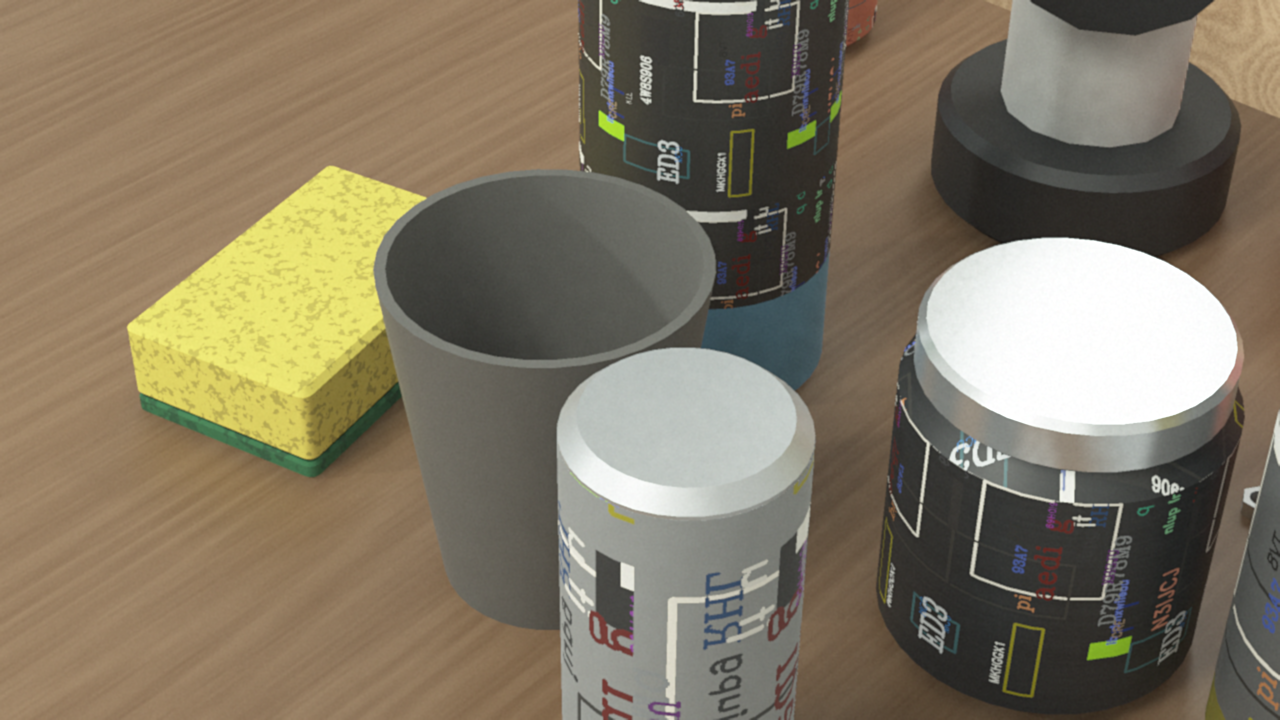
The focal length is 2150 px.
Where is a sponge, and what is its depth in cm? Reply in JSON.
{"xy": [281, 330], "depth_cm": 62.7}
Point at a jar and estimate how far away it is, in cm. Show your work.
Location: (1058, 474)
Opposite edges: (889, 457), (1226, 495)
Apparent size = sqrt((1226 - 889)**2 + (495 - 457)**2) = 339 px
Real size ~ 8.3 cm
Distance from the camera = focal length * real size / apparent size = 2150 * 8.3 / 339 = 52.6 cm
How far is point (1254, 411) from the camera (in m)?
0.653
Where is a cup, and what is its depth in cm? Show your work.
Location: (524, 301)
Opposite edges: (431, 514), (600, 174)
Apparent size = sqrt((600 - 431)**2 + (514 - 174)**2) = 380 px
Real size ~ 10.1 cm
Distance from the camera = focal length * real size / apparent size = 2150 * 10.1 / 380 = 57.1 cm
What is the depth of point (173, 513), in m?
0.613
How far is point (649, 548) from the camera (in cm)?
42.7
